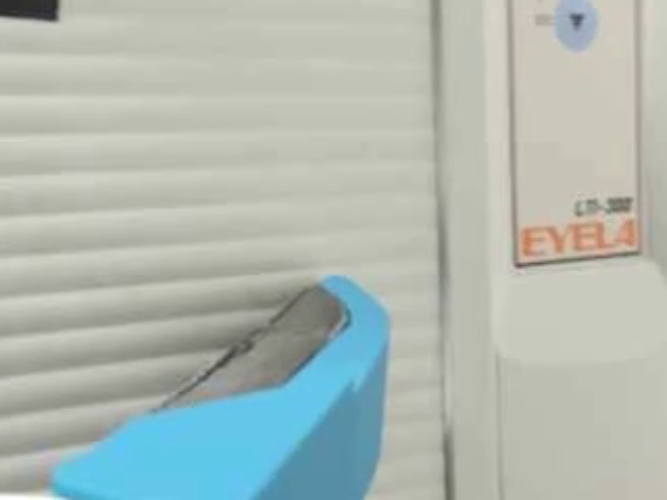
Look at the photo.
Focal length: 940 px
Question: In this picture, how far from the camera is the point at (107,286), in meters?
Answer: I'd estimate 0.157 meters.

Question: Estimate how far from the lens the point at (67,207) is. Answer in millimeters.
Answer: It's about 154 millimeters away.

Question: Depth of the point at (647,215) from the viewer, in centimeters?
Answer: Around 21.2 centimeters.

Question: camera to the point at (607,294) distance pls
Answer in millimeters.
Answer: The depth is 207 millimeters.

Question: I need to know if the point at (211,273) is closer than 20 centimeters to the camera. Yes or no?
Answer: Yes

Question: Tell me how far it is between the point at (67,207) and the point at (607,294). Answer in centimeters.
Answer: Roughly 11.8 centimeters.

